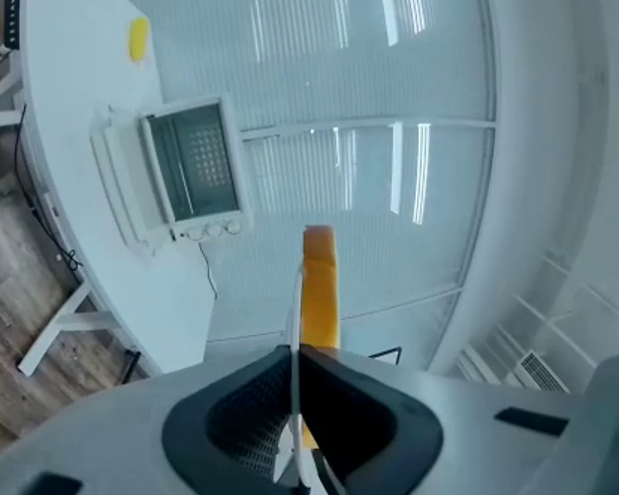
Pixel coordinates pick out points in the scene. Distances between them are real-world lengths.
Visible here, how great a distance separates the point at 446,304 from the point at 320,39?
181.0cm

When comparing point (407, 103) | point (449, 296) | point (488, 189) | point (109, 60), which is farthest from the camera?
point (449, 296)

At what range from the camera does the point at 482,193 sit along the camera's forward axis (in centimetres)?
116.7

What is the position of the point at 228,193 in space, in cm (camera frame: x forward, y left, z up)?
(68.4, 26.2, 17.4)

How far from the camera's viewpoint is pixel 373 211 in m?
1.071

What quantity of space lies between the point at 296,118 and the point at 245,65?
28.2cm

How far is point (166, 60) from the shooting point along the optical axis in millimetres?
578

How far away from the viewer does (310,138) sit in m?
0.849

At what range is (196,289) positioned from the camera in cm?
80.1

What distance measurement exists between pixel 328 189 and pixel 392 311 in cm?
96.8

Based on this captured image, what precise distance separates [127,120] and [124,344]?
1.376m

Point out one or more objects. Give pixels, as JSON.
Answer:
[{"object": "plate", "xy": [295, 322]}, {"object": "food", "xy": [317, 278]}]

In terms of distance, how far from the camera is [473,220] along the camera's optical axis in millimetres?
1246

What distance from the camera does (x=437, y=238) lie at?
1.245 metres

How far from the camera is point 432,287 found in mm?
1446

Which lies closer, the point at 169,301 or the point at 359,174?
the point at 169,301

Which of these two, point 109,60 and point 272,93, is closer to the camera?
point 109,60

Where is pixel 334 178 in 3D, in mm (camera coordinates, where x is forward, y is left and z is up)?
(954, -110, 298)
